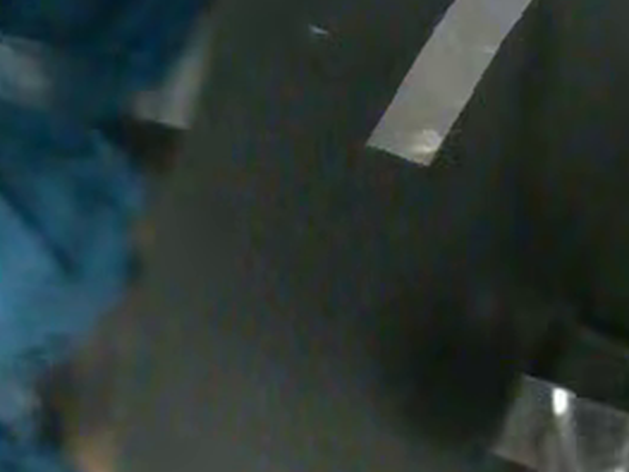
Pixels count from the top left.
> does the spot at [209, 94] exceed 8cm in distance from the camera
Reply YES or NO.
YES
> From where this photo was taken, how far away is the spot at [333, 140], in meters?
Around 0.137m.
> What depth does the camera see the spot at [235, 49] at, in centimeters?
About 14.6cm.
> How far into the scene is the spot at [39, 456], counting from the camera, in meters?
Maybe 0.179m.
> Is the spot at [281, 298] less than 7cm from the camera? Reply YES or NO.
NO
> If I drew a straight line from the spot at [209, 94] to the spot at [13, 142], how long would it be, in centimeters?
That's roughly 3.9cm.
